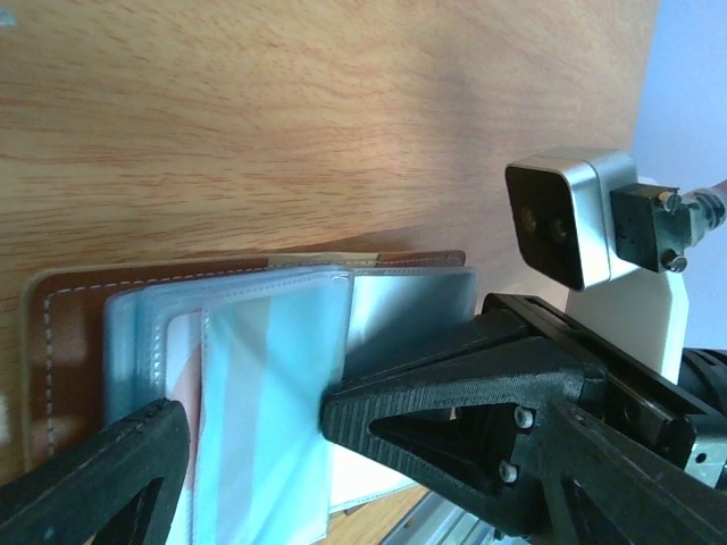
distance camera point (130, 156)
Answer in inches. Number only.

3.6

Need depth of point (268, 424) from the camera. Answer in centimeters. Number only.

12.5

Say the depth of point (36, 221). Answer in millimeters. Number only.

81

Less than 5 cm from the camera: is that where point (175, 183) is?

No.

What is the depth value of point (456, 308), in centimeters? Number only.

17.6

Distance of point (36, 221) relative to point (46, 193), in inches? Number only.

0.2

